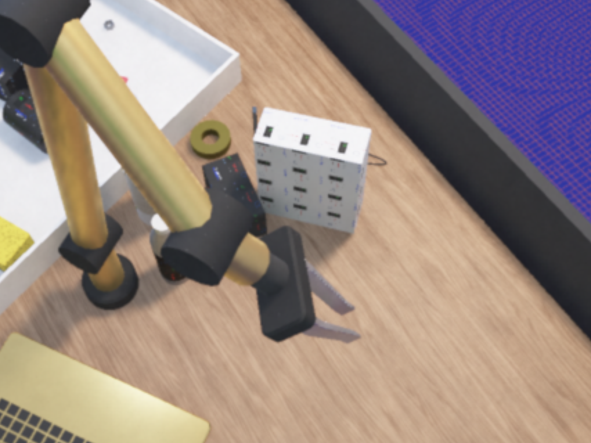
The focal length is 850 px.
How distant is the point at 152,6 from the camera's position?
5.083 ft

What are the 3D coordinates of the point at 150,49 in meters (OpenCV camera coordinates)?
(-0.274, -0.326, 1.581)

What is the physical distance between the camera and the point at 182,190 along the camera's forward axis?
796mm

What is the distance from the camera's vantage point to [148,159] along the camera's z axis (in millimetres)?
779

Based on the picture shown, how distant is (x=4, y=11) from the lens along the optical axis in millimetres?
701

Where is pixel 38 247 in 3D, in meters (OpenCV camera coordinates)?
(-0.404, 0.040, 1.307)

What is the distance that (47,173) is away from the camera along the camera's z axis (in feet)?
4.76

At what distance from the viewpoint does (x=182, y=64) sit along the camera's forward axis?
1563 millimetres

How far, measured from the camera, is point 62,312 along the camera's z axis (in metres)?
1.33

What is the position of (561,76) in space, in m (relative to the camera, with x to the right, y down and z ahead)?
(0.700, -0.384, 2.316)

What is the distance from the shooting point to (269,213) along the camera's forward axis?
55.66 inches

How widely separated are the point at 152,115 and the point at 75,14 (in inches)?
30.33

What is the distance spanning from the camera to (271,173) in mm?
1297
